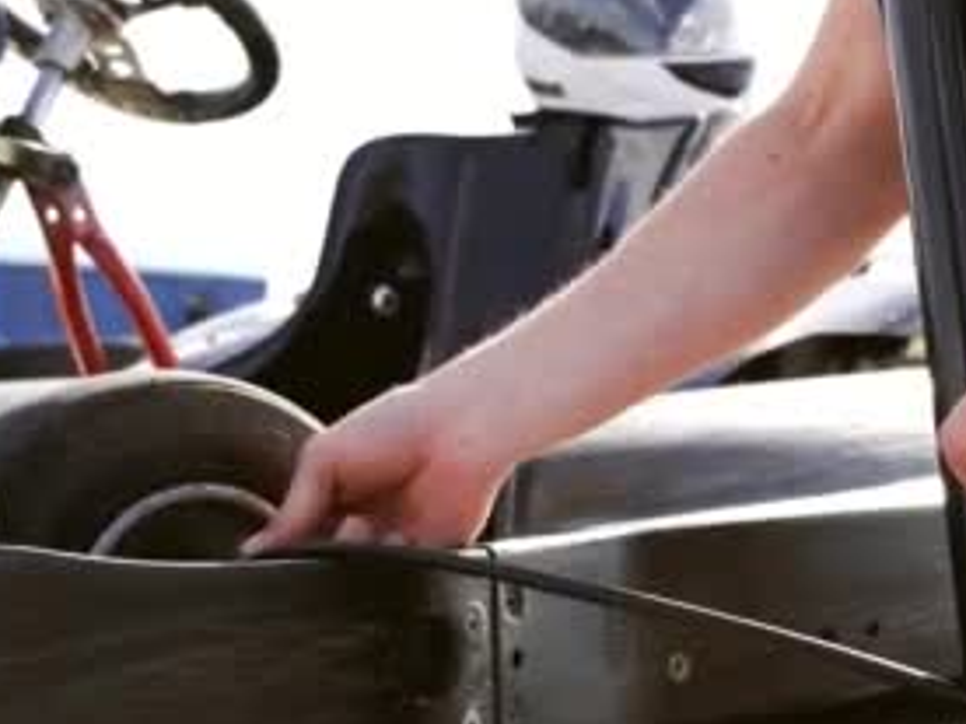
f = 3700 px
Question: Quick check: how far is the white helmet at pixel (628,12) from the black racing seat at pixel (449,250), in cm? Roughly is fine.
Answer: 48 cm

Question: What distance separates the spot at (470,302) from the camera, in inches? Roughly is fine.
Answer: 140 in

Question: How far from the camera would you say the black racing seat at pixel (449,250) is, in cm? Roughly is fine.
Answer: 357 cm

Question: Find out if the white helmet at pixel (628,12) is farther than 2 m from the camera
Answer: yep

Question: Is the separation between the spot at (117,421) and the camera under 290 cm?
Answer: yep

